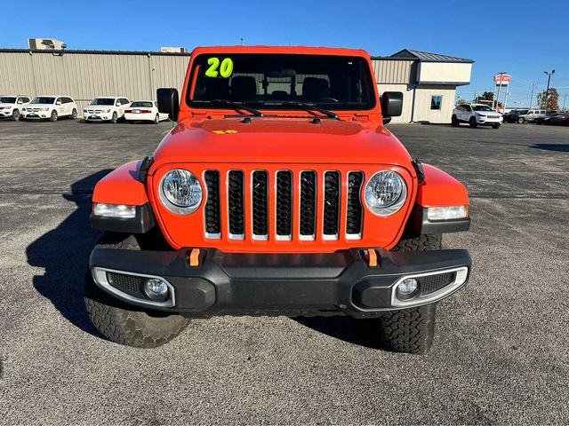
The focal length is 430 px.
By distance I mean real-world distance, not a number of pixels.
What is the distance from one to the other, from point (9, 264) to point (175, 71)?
33.1 meters

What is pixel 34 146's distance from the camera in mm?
13938

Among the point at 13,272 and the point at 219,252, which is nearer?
the point at 219,252

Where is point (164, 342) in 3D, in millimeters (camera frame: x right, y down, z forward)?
(-806, 865, 2906)

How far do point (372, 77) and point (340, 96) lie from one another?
39cm

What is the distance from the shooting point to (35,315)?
3.24m

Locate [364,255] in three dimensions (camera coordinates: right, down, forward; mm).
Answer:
(421, 221, 2275)

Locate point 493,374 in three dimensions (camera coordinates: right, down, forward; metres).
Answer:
(1.26, 0.98, 2.62)

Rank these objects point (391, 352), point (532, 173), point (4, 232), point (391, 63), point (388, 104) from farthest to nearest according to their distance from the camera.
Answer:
point (391, 63) > point (532, 173) > point (4, 232) > point (388, 104) > point (391, 352)

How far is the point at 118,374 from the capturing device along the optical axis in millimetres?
2582

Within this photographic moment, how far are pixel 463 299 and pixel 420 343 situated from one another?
1.10 m

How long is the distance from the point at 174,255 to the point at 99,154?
11.3 metres

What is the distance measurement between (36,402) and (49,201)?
514 centimetres

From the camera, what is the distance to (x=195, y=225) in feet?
7.82

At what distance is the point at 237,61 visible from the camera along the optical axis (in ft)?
12.5

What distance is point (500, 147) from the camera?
54.9 ft

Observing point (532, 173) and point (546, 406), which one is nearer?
point (546, 406)

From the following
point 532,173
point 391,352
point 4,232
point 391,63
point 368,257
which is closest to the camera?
point 368,257

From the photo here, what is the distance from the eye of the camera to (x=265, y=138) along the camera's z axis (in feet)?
8.25

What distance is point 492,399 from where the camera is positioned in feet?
7.90

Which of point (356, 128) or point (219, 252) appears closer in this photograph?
point (219, 252)

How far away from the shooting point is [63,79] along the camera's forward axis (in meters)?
34.1

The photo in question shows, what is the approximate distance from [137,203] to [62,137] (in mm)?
17597
